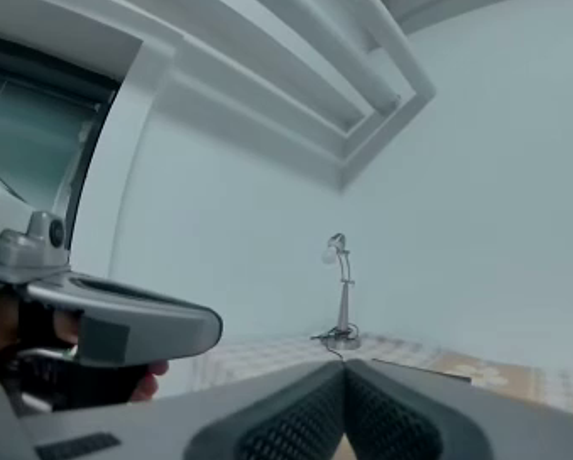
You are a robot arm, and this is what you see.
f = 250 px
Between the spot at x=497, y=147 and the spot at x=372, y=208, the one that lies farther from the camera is the spot at x=372, y=208.
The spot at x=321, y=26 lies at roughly 0.80 m from the camera.
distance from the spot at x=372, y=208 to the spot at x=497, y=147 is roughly 0.60 m
